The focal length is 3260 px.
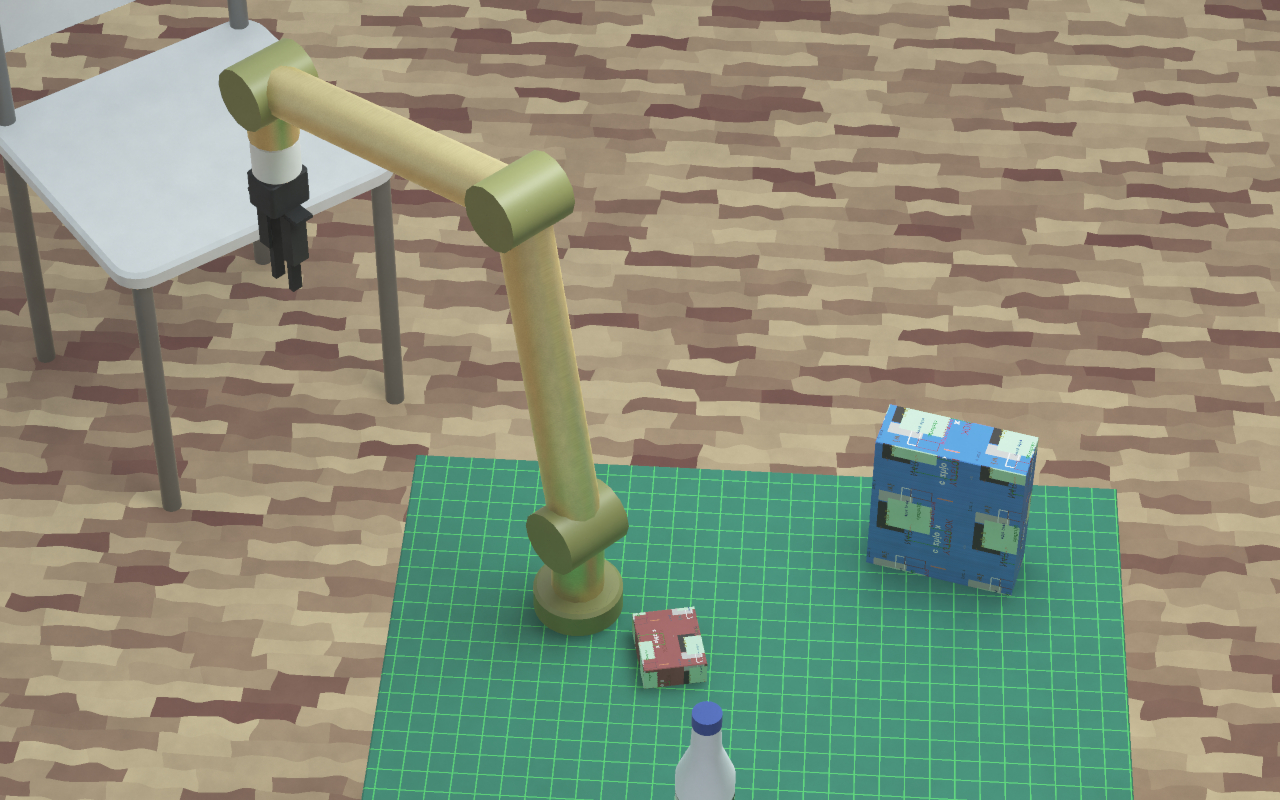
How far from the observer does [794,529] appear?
3.667 metres

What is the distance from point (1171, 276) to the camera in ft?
16.577

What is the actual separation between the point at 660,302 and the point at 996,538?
153.8 centimetres

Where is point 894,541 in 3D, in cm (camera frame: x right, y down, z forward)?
(28.1, 15.6, 359.3)

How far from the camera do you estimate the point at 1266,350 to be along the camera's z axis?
4.934 meters

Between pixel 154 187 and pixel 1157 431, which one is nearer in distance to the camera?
pixel 154 187

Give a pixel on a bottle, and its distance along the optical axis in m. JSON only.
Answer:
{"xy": [705, 759], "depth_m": 3.198}

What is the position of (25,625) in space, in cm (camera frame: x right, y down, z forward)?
(-85.3, 31.3, 452.8)

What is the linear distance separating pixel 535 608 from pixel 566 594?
0.050 m

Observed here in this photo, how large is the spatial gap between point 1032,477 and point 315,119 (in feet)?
2.826

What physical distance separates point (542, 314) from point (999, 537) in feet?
1.944

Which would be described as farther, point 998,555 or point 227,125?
point 227,125

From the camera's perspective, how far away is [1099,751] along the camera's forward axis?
3.438m

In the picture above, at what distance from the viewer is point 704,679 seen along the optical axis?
3501 mm

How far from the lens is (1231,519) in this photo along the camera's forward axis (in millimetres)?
4682

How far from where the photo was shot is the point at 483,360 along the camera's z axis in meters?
4.912

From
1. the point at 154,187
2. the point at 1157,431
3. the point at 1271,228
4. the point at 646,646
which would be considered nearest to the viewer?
the point at 646,646

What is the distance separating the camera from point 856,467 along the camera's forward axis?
4.754 meters
